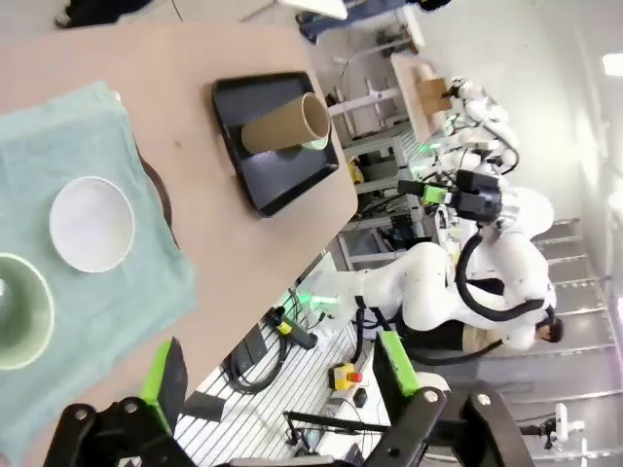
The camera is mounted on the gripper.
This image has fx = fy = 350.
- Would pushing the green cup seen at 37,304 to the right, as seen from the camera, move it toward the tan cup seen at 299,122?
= yes
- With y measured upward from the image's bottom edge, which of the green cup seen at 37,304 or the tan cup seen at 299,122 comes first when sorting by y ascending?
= the green cup
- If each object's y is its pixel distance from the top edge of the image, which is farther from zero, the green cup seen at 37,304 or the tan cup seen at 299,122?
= the green cup
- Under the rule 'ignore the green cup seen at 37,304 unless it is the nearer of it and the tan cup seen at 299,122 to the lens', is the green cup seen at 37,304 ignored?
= no
